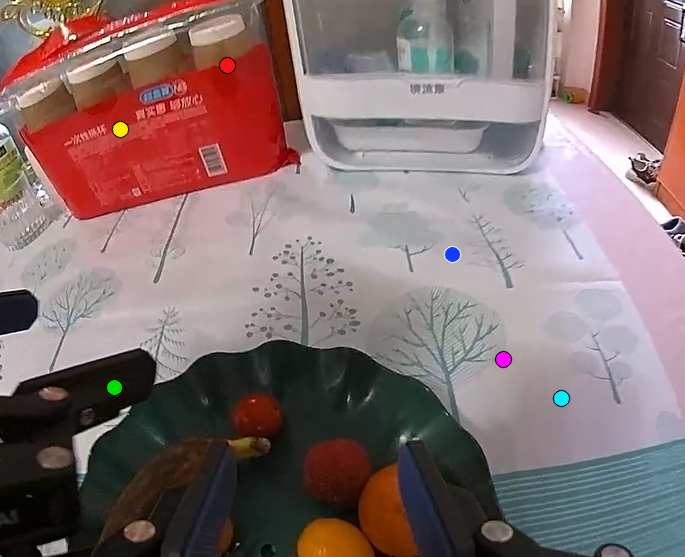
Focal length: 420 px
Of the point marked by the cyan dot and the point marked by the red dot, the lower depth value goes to the point marked by the cyan dot.
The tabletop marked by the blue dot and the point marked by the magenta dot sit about 10.7 cm from each other.
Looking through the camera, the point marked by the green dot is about 10.7 cm away.
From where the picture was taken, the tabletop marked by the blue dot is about 34.1 cm away.
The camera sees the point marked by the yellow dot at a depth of 37.6 cm.
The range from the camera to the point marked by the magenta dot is 26.5 cm.
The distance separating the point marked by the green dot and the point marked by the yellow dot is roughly 36.8 cm.
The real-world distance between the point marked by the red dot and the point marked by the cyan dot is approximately 39.3 cm.
